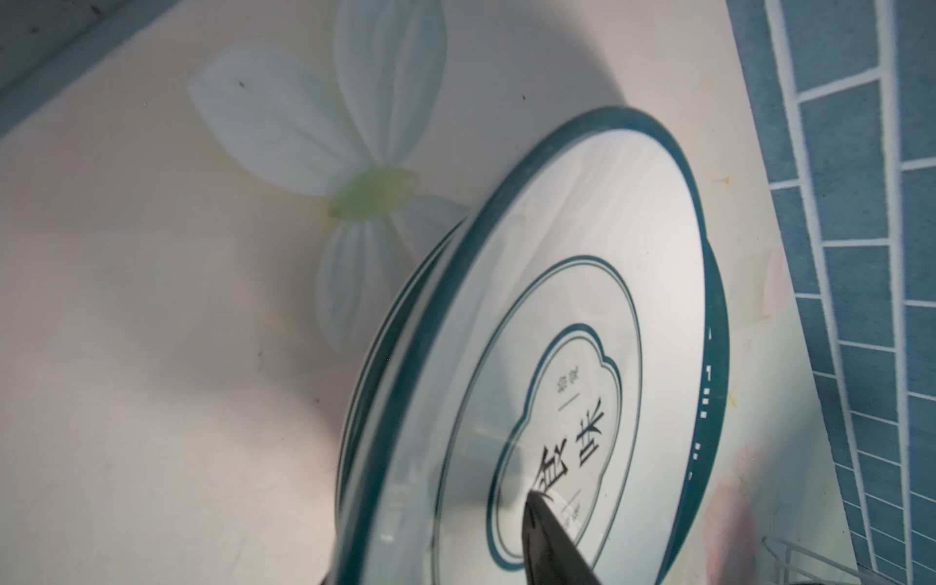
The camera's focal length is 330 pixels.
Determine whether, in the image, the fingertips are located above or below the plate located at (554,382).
Below.
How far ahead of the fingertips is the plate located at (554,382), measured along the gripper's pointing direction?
3.8 cm.
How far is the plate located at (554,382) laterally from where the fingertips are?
Right 3.8 cm.
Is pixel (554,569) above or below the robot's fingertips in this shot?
Below.
